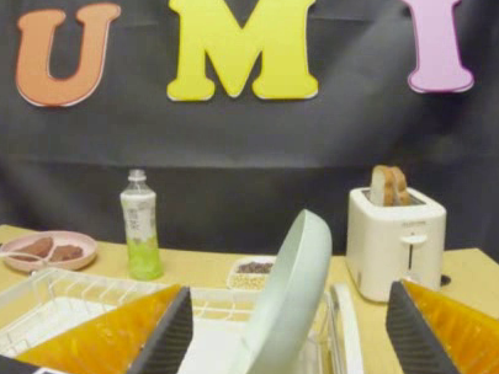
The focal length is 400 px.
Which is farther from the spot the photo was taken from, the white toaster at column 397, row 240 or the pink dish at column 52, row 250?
the pink dish
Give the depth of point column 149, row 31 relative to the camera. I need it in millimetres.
853mm
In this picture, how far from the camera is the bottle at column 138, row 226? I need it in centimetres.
65.5cm
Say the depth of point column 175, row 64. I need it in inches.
34.2in
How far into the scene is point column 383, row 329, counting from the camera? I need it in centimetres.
47.1cm
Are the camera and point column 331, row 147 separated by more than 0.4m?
yes
